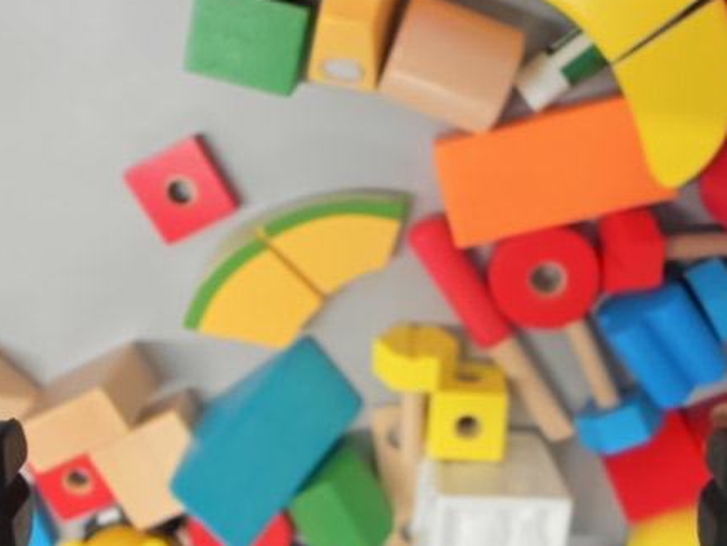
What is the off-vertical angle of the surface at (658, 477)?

36°.

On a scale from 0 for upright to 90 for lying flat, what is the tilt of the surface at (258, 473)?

40°.

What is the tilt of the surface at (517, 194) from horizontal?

2°.

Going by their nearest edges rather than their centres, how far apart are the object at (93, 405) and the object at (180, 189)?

1.9 in.

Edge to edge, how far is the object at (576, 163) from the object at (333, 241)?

0.6 in.

